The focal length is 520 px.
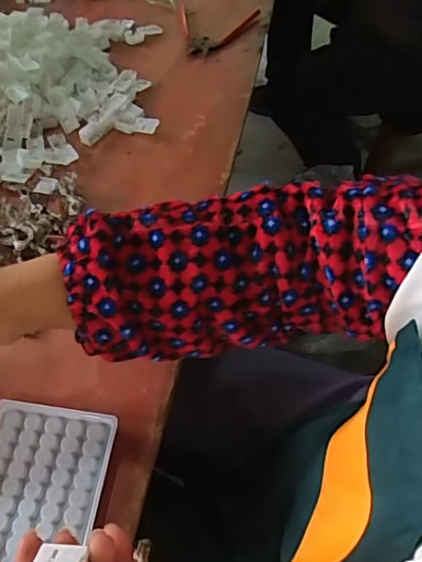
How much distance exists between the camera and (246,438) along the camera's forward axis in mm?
455

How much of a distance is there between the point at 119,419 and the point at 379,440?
18.5cm

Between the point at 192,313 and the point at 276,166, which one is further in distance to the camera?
the point at 276,166

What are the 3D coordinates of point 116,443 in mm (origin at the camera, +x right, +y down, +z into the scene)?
(-69, 119, 374)

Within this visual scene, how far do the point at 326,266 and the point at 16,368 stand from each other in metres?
0.25

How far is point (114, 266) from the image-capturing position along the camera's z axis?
314mm

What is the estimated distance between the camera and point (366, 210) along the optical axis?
12.11 inches

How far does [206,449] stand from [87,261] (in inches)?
9.16

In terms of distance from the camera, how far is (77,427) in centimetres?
37.2

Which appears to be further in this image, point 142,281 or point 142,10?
point 142,10

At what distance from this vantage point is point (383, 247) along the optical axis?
0.997 ft

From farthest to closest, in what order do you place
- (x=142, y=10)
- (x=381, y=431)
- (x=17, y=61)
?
(x=142, y=10) → (x=17, y=61) → (x=381, y=431)

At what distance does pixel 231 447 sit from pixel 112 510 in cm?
13.8

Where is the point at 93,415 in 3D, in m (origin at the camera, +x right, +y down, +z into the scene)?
(-0.087, 0.100, 0.376)

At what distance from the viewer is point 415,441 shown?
0.27 meters

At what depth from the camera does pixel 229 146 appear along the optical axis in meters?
0.59

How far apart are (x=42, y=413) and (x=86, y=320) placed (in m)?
0.11

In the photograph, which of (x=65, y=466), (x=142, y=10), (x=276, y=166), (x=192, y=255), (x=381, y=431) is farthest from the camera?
(x=276, y=166)

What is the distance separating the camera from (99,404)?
39.4 centimetres

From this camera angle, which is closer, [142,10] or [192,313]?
[192,313]

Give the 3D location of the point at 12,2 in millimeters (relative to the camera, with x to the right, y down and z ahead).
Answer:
(-315, -442, 795)

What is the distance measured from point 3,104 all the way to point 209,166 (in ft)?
0.81

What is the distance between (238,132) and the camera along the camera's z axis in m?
0.61
